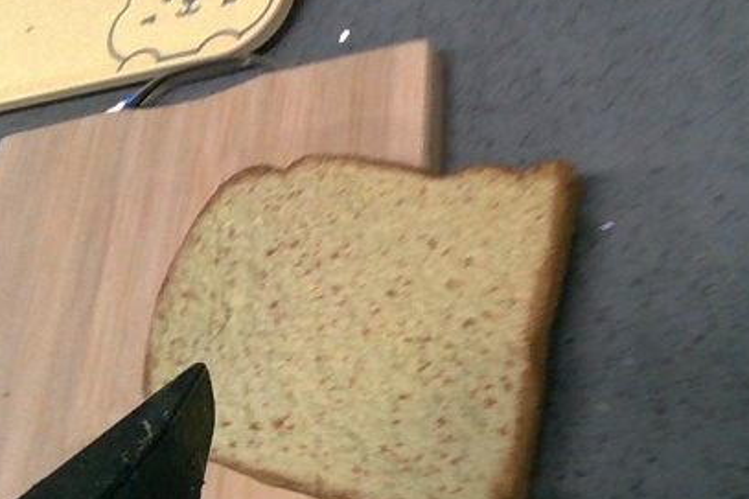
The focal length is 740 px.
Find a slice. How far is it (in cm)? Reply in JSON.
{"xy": [363, 304], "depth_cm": 23.2}
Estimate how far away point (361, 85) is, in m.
0.291
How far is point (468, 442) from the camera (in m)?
0.204
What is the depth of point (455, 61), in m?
0.299
